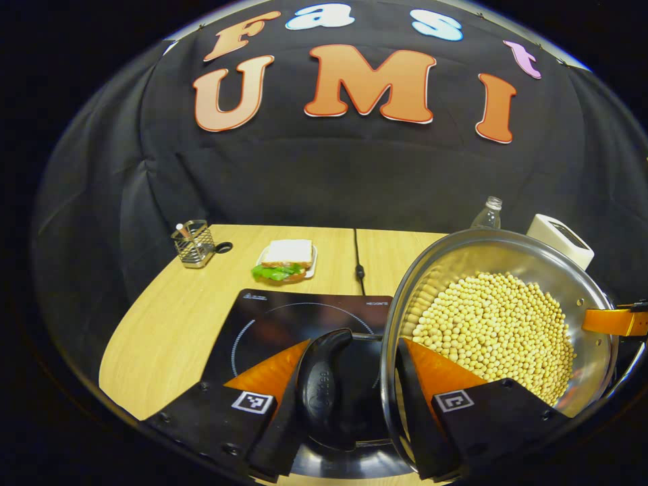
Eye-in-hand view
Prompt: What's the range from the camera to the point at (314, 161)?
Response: 55.5 cm

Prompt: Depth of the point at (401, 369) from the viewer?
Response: 9.3 cm

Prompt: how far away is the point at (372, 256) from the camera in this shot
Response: 51.9 cm

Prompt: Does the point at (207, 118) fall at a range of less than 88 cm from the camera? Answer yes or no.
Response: Yes

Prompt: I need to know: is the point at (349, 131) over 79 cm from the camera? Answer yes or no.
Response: No

